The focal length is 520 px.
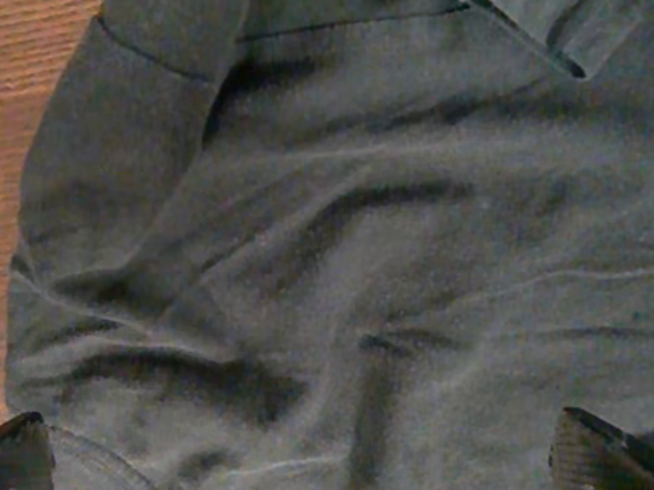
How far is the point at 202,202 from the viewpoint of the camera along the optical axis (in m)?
0.163

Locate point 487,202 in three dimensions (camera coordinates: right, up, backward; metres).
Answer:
(0.049, 0.013, -0.162)

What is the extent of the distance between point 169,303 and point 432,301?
0.086m

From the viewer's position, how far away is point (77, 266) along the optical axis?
16.6 centimetres

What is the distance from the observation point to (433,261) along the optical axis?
0.542ft

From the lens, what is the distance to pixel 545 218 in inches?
6.40

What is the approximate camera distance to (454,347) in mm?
170

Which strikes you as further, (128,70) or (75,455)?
(75,455)

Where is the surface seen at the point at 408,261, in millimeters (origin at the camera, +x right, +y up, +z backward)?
(26, -5, -165)

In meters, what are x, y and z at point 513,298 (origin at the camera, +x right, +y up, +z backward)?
(0.059, -0.017, -0.167)

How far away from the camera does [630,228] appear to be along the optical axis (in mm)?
163

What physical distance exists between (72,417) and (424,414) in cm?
12.2

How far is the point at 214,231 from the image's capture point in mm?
164

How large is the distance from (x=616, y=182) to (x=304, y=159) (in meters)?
0.095

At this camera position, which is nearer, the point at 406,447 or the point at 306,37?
the point at 306,37

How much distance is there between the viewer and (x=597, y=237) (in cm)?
16.4

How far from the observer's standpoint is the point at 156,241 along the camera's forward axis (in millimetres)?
165

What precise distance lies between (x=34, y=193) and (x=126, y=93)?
0.147ft

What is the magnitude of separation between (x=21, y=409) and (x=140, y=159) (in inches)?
3.91

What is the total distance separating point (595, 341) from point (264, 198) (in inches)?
4.57
